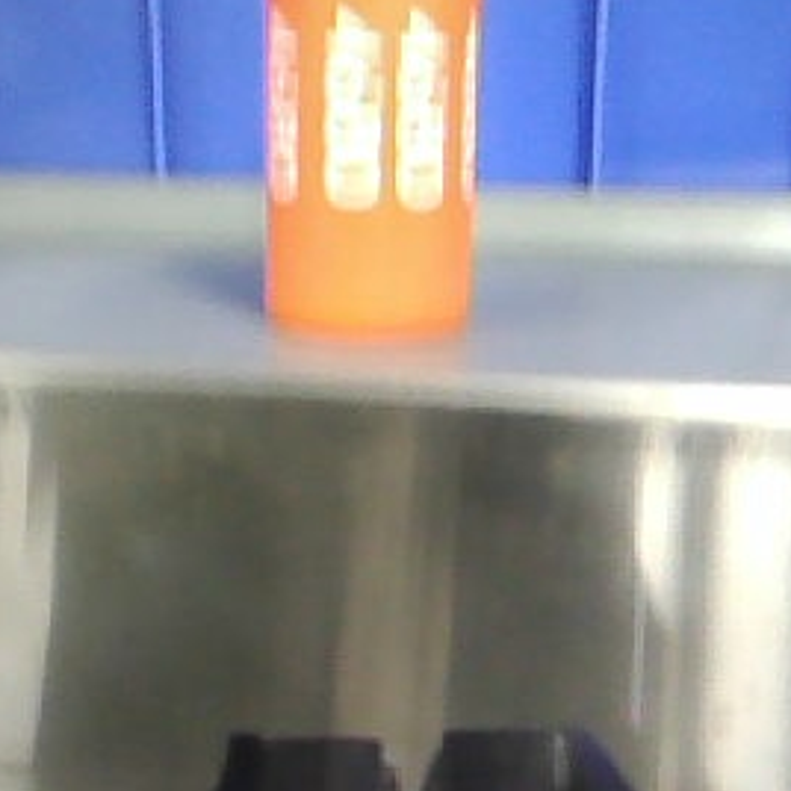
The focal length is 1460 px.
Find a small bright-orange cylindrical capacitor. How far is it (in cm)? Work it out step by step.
Position in the image: (373, 4)
Edge pixels: (267, 129), (473, 129)
Size in pixels = 473 − 267 = 206 px
Physical size ≈ 4.3 cm
Distance from the camera = focal length × physical size ÷ size in pixels = 1460 × 4.3 ÷ 206 = 30.5 cm
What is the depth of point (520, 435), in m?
0.224
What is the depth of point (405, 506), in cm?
22.8
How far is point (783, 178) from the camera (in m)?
0.455
